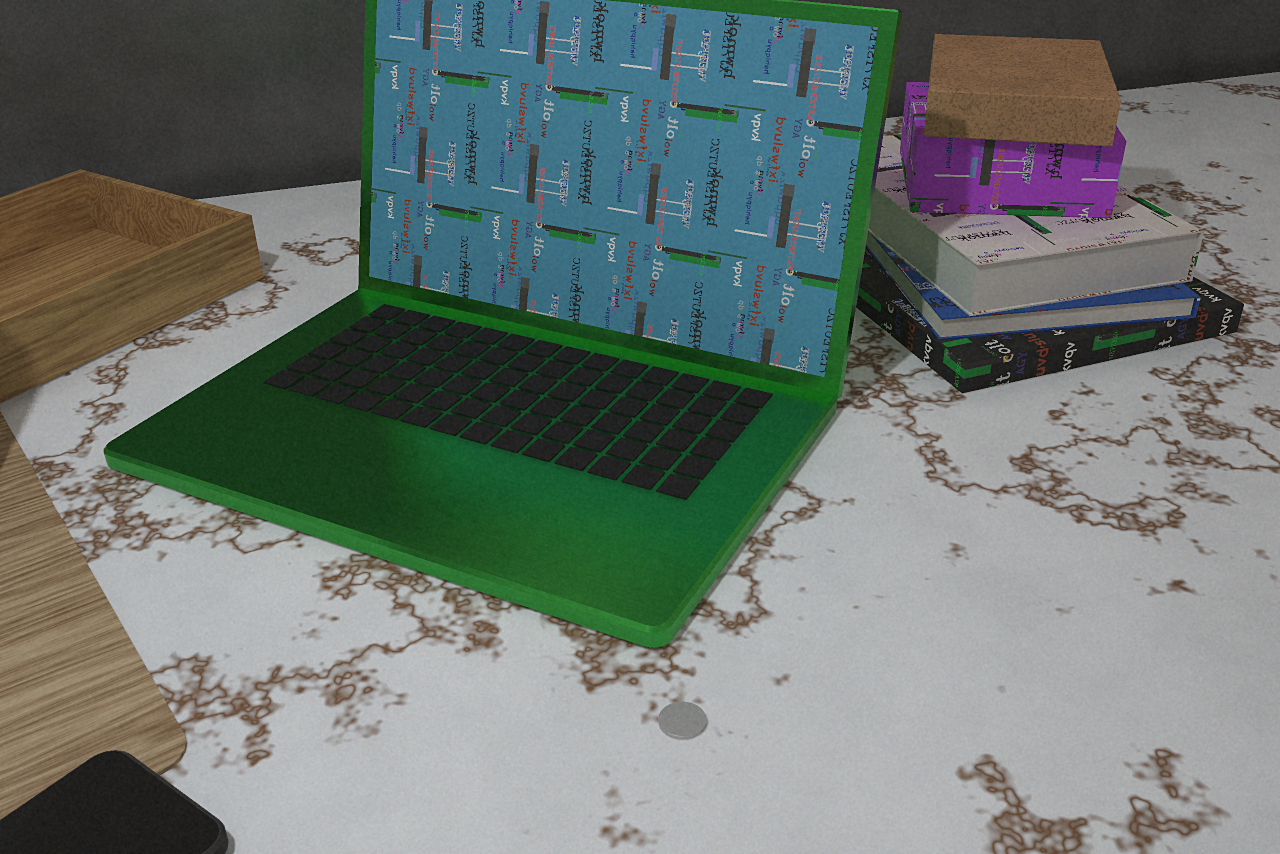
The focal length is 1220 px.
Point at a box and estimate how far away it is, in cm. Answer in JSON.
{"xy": [1021, 90], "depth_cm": 69.6}
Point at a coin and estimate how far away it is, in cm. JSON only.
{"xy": [682, 720], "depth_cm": 47.2}
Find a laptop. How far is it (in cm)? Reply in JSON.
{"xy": [567, 301], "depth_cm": 72.5}
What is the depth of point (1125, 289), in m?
0.718
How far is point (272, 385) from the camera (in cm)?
68.3
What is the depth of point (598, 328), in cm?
72.0
